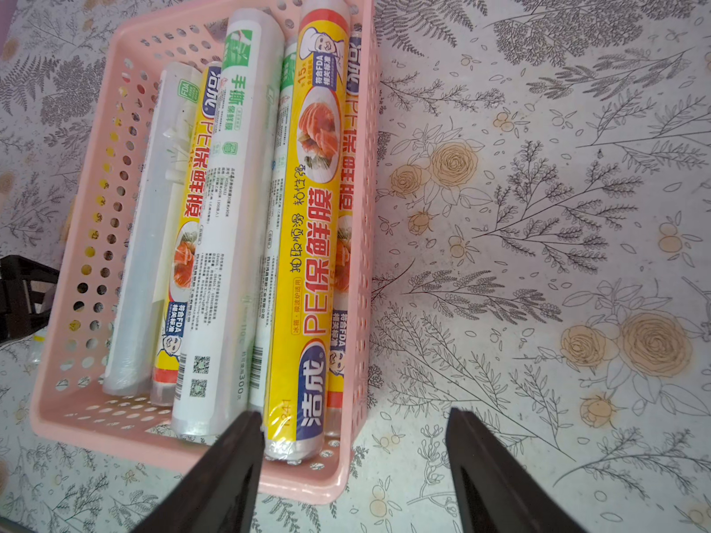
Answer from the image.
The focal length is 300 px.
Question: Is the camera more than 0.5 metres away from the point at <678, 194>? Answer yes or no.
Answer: no

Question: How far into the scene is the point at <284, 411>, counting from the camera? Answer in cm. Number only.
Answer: 19

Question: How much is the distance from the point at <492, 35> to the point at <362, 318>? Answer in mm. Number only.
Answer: 265

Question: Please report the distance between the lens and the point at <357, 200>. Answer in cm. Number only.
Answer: 19

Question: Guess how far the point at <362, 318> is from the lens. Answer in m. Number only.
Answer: 0.22

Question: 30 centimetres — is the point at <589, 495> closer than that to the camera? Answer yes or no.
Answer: yes

